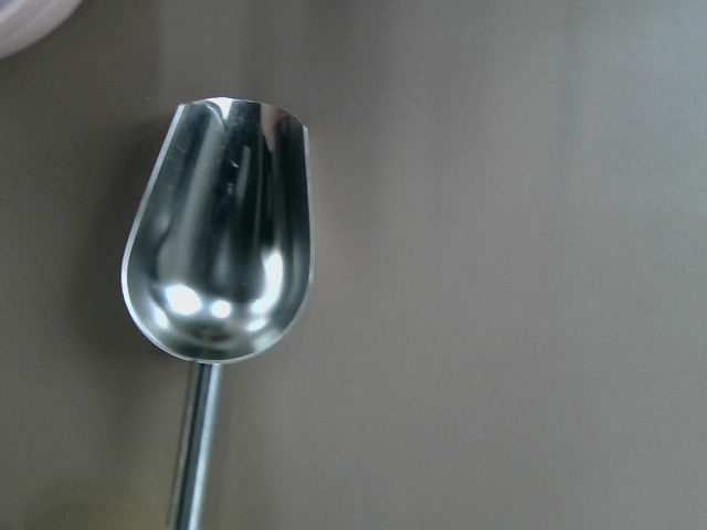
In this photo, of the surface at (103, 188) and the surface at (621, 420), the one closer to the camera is the surface at (103, 188).
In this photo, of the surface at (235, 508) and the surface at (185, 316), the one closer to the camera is the surface at (185, 316).
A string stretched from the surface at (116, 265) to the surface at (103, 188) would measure 4.6 cm.
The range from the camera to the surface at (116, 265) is 30.6 cm.
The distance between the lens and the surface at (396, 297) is 32.5 cm.
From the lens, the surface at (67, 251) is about 30.1 cm away.
